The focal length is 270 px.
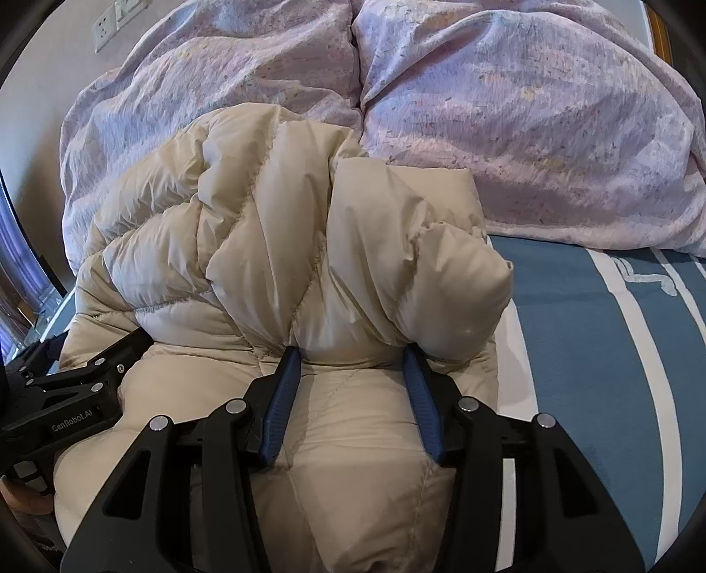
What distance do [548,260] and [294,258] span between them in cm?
20.6

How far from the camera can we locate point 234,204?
9.8 centimetres

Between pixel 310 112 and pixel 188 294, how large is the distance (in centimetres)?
20.6

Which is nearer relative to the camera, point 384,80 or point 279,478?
point 279,478

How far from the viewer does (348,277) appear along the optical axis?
93 mm

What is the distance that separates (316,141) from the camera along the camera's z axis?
9.7cm

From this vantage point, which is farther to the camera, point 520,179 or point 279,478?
point 520,179

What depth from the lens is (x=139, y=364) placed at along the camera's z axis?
10.5cm

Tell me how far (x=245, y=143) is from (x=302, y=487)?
128mm

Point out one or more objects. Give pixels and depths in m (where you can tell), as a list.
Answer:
- bed [618, 353]
- cream puffer jacket [309, 273]: 0.102 m
- lilac duvet [530, 132]: 0.155 m

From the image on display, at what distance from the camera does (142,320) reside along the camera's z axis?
0.389 feet

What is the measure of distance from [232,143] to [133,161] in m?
0.284

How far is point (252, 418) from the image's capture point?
0.233 ft

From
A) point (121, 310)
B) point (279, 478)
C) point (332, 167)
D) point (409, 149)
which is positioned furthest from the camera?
point (409, 149)

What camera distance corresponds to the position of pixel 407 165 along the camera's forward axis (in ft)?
0.694

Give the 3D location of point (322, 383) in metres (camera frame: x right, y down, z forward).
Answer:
(-0.012, 0.039, 0.103)

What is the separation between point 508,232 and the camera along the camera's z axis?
0.211 m

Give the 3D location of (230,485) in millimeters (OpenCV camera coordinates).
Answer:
(-27, 45, 44)
